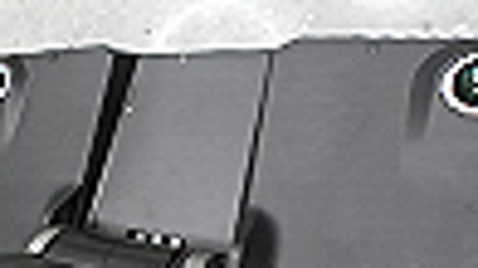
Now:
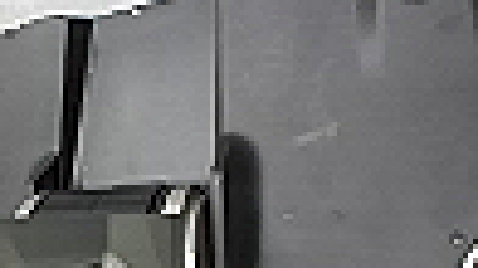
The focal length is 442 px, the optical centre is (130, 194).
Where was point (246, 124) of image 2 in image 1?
[274, 201]
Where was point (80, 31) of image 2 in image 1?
[124, 66]
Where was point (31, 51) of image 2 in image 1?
[73, 77]
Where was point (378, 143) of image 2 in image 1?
[404, 252]
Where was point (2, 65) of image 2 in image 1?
[40, 84]
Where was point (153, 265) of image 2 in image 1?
out of view
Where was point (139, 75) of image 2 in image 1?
[175, 122]
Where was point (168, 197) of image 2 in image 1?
[183, 265]
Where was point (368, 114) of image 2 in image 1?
[399, 220]
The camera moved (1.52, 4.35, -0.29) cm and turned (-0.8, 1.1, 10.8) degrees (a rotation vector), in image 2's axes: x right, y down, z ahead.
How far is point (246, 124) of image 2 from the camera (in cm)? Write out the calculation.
Same point in image 1: (274, 201)
Lens distortion: small
Corrected for the turn = (274, 201) rotated by (0.8, -1.1, -10.8) degrees = (263, 169)
Parallax in y = 169 - 124 = 45 px
Pixels from centre = 169 - 194 = -25 px
Depth = (focal length × move down - pixels from centre × move ahead) / parallax = (442 × 4.35 - (-25) × (-0.29)) / 45 = (1922.7 - 7.25) / 45 = 1915.45 / 45 = 42.6 cm
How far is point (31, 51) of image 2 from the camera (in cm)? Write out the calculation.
Same point in image 1: (73, 77)
Lens distortion: small
Corrected for the turn = (73, 77) rotated by (0.8, -1.1, -10.8) degrees = (43, 84)
Parallax in y = 84 - 51 = 33 px
Pixels from centre = 84 - 194 = -110 px
Depth = (focal length × move down - pixels from centre × move ahead) / parallax = (442 × 4.35 - (-110) × (-0.29)) / 33 = (1922.7 - 31.9) / 33 = 1890.8 / 33 = 57.3 cm
